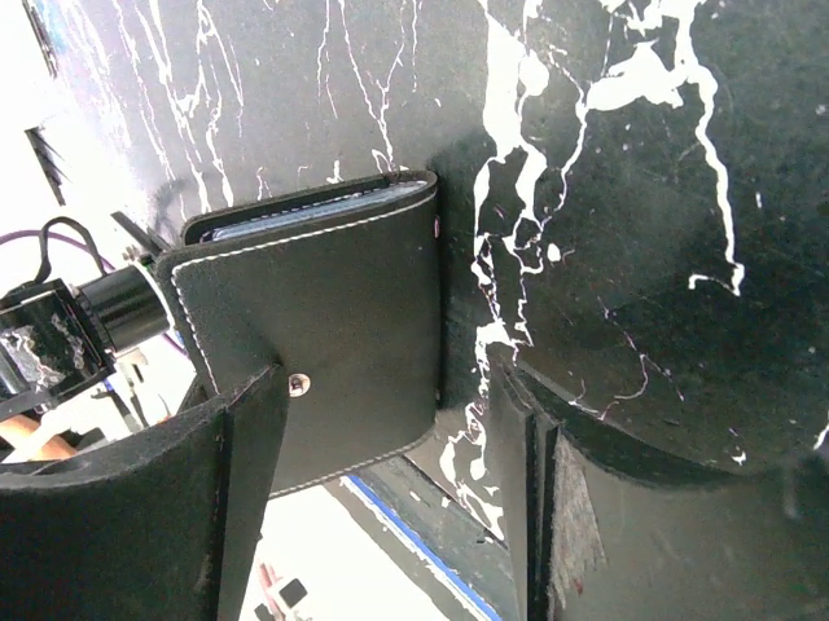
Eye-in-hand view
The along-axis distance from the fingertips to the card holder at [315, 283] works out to 1.6 centimeters.
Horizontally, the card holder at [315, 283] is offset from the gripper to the left.
